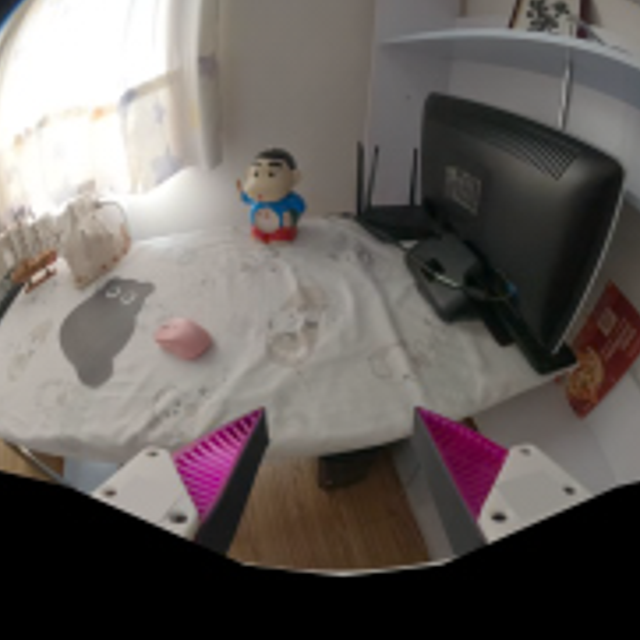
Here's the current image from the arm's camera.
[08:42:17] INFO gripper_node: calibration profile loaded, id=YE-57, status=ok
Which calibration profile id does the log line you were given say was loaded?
YE-57

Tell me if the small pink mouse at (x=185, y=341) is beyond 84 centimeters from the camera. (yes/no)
no

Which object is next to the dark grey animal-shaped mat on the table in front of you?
The pink mouse

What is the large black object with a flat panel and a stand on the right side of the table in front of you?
A monitor

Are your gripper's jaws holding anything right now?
No, they're empty

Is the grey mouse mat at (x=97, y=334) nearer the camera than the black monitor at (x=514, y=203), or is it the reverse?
black monitor

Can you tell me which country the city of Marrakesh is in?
Morocco

